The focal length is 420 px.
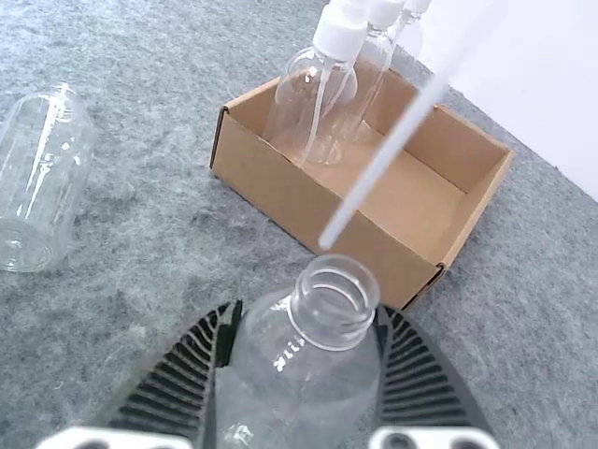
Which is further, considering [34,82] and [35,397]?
[34,82]

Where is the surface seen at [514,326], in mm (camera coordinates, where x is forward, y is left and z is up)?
(250, -129, -61)

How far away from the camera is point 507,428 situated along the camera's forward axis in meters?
0.21

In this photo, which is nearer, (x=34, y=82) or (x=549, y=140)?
(x=34, y=82)

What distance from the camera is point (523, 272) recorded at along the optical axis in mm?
278

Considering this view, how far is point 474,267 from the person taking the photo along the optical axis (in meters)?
0.27

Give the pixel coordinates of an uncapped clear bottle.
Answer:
[37,187]

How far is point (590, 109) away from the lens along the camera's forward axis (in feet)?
1.28

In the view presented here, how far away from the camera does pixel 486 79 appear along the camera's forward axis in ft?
1.44

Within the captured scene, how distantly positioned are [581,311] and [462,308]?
8.7cm

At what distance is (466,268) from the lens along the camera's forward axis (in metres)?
0.27

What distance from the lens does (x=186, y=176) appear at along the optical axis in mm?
260

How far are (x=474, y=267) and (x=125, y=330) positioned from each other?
0.21 meters

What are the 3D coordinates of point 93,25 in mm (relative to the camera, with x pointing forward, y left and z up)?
(341, 161, 158)

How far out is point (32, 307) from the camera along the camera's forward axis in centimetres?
19.6

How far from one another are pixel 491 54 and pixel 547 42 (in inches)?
2.00

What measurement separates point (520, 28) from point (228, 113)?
32.5 cm

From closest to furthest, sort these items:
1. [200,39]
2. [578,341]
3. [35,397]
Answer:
1. [35,397]
2. [578,341]
3. [200,39]
